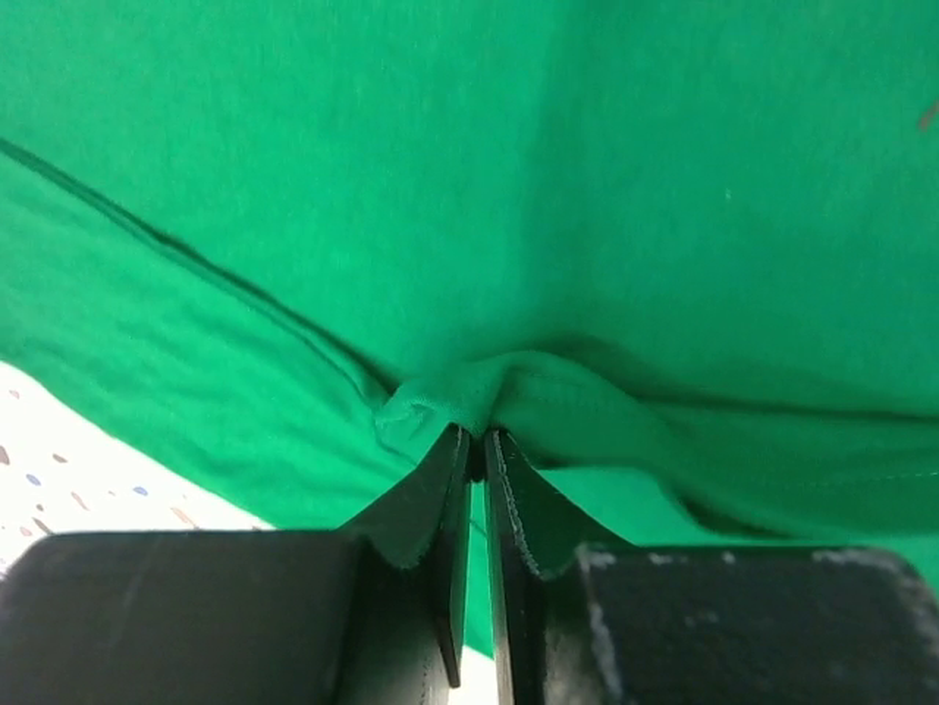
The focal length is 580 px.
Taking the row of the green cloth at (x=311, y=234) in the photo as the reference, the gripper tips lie below it.
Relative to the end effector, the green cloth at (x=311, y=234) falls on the left.
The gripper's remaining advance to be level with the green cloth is 60 mm.
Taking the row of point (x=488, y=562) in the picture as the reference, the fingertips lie above it.
